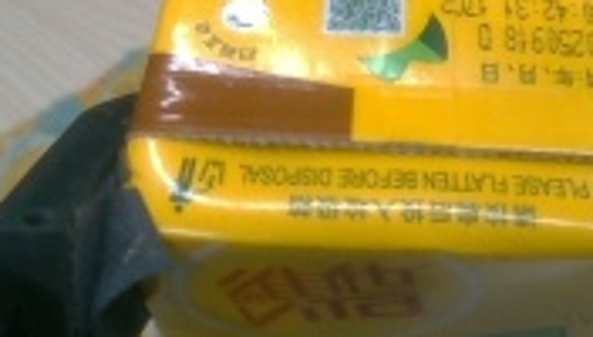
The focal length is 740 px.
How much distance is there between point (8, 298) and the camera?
0.232 ft

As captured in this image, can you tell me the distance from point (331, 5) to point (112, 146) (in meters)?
0.030

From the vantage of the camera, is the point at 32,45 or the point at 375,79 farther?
the point at 32,45

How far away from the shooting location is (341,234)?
0.239ft

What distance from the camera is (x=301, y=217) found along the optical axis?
0.074m

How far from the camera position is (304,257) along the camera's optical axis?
2.94 inches

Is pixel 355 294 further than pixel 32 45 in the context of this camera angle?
No

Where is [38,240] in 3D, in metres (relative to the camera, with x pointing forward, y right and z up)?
(0.068, -0.023, -0.006)

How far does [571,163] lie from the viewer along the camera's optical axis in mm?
76

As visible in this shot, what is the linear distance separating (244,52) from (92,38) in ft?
1.220

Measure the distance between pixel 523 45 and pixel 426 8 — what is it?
0.012m

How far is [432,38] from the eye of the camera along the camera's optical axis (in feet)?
0.272

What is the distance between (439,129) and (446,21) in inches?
0.57

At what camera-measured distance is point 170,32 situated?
0.275 feet

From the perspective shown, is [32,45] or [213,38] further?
[32,45]

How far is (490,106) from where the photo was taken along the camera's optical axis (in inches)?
3.11

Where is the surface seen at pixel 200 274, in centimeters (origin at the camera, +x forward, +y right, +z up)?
(7.9, -1.0, -1.1)

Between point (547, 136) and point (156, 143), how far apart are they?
4.1 cm

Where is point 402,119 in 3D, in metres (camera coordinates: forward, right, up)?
(0.078, 0.011, 0.005)

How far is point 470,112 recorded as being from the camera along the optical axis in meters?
0.079
